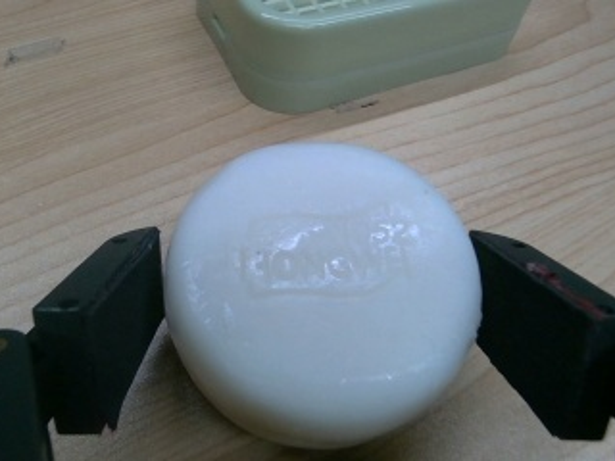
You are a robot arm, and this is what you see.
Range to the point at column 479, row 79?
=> ~175 millimetres
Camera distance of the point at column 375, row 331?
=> ~72 millimetres
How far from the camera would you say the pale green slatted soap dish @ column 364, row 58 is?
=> ~143 millimetres
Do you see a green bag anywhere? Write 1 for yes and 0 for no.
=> 0
